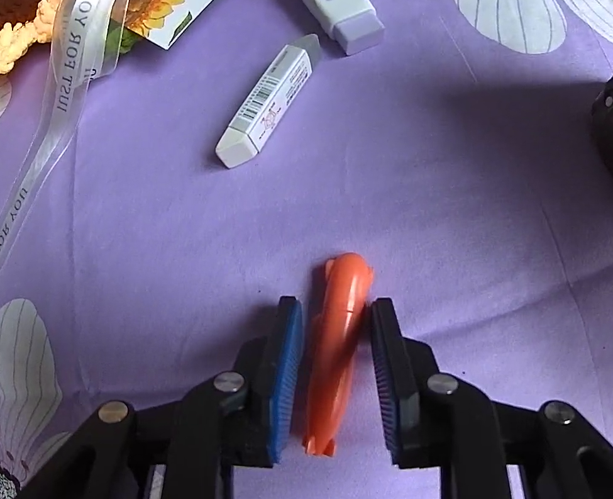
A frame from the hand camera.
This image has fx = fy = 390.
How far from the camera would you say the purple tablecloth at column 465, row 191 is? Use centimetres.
Around 13.0 centimetres.

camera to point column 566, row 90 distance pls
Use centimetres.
Around 13.1 centimetres.

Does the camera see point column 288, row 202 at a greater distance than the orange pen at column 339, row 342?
Yes.

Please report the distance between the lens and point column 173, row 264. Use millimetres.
Around 144 millimetres.

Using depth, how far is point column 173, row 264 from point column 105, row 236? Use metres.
Around 0.039 metres.

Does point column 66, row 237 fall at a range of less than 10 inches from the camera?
Yes.

